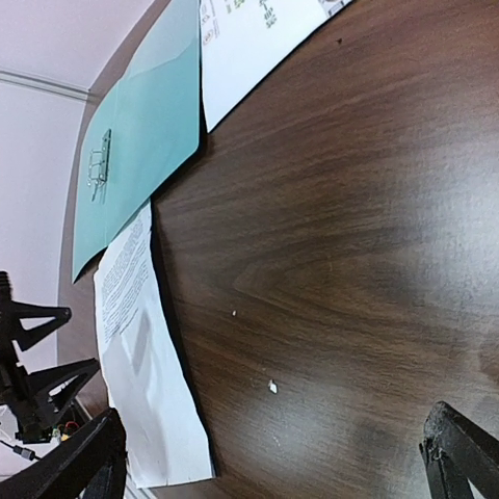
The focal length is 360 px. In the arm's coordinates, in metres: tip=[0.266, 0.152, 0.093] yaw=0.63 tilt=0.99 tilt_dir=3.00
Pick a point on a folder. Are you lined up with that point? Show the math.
Folder: at (142, 132)
Spot straight below the gripper: (393, 388)
Gap right in the picture: about -0.284 m
Gap up in the picture: about 0.244 m
Picture right, in the arm's axes = (cos(yaw), sin(yaw)) = (cos(0.63), sin(0.63)) = (0.808, 0.589)
Picture up, in the arm's axes = (-sin(yaw), cos(yaw)) = (-0.589, 0.808)
Move = gap right * picture right + gap up * picture up = -0.284 * (0.808, 0.589) + 0.244 * (-0.589, 0.808) = (-0.373, 0.030) m
New position = tip + move = (0.266, 0.152) + (-0.373, 0.030) = (-0.107, 0.182) m
Length of the move = sqrt((-0.373)^2 + 0.030^2) = 0.374 m
Lined up (within 0.02 m)? 0.374 >= 0.02, so no
